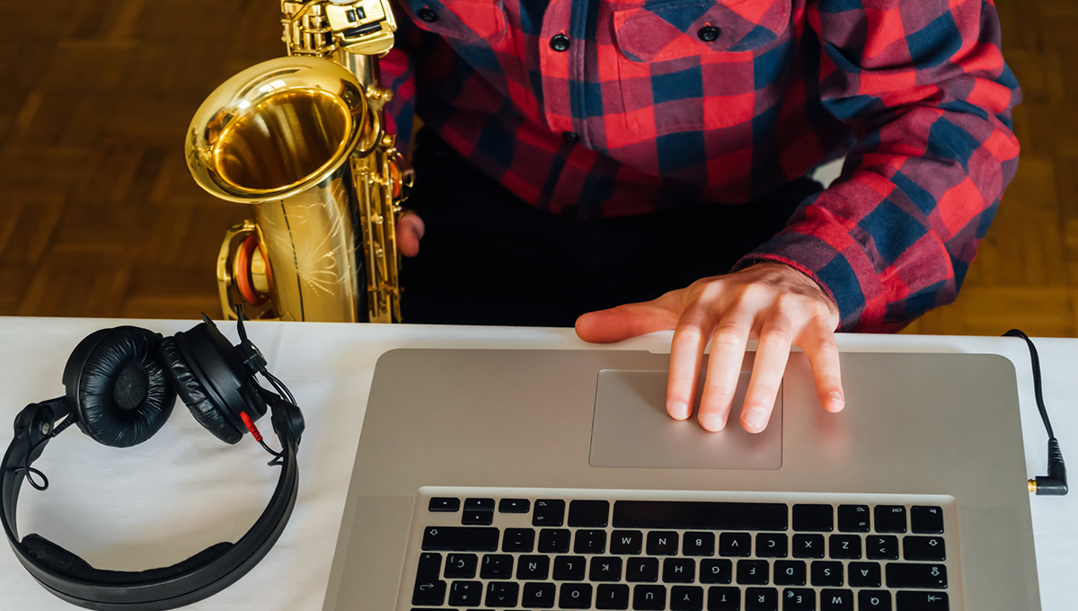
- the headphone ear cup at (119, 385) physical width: 3 inches
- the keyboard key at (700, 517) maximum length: 4 inches
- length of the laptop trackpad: 4 inches
